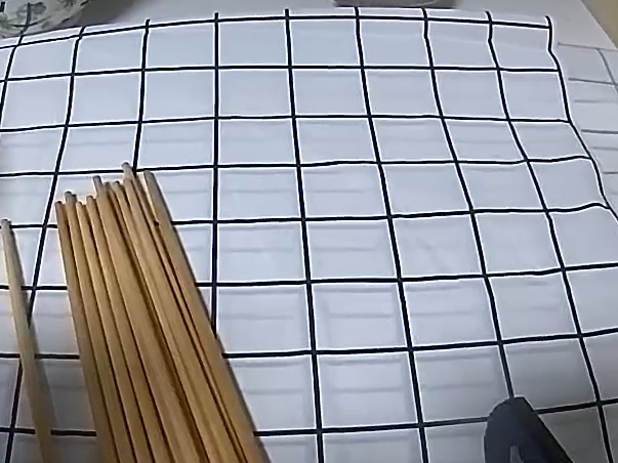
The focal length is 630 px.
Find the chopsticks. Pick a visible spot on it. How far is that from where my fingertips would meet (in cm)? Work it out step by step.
Where the fingertips would meet: pixel (239, 419), depth: about 12.9 cm
Chopsticks: pixel (178, 397), depth: about 28.1 cm
Forward = object depth - fingertip depth = 28.1 - 12.9 = 15.2 cm
Right of the fingertips: about -2.6 cm
Down from the fingertips: about 3.3 cm
Distance = sqrt(forward^2 + right^2 + down^2) = sqrt(15.2^2 + (-2.6)^2 + 3.3^2) = 15.8 cm
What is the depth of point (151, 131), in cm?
37.8
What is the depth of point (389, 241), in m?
0.327
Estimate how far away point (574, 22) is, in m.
0.448
